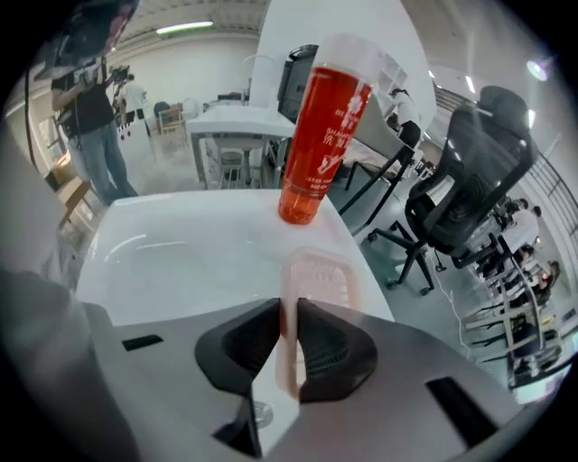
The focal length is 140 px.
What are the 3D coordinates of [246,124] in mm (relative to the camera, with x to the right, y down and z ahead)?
(-189, -452, 478)

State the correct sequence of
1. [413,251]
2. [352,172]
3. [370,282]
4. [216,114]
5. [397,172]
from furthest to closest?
[352,172] → [413,251] → [397,172] → [216,114] → [370,282]

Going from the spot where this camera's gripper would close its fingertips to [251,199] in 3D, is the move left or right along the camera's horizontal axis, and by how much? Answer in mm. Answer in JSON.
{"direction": "left", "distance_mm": 55}

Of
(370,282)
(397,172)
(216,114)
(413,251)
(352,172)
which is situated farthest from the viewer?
(352,172)

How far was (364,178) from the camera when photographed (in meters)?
1.60

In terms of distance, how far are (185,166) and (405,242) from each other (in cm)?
224.2

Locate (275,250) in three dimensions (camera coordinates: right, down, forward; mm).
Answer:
(-18, 24, 168)

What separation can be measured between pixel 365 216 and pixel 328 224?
107.5 cm

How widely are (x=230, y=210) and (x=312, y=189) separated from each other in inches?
4.65

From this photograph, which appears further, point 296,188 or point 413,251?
point 413,251

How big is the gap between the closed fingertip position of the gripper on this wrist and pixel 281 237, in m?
0.09

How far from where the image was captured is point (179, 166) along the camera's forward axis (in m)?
1.26

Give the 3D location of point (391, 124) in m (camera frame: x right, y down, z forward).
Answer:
(1.908, -2.014, 1.830)

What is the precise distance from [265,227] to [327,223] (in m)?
0.10

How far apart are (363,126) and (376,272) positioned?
2.790 feet

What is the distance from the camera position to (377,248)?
2.960 feet

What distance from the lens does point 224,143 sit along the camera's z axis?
0.53m

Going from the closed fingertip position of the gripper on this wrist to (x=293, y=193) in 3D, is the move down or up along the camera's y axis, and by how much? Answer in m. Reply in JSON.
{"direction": "up", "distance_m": 0.102}

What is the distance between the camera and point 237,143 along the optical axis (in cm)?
54.2

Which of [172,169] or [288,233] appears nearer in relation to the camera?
[288,233]

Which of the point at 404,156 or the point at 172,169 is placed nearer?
the point at 404,156

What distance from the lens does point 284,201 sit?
0.19 meters

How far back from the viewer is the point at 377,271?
787mm

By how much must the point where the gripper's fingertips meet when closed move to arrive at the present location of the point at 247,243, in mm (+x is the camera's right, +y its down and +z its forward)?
(-47, -38, 60)

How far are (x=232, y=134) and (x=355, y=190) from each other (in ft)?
4.12

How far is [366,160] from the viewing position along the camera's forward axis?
2.221 ft

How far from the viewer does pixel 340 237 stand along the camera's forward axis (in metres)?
0.21
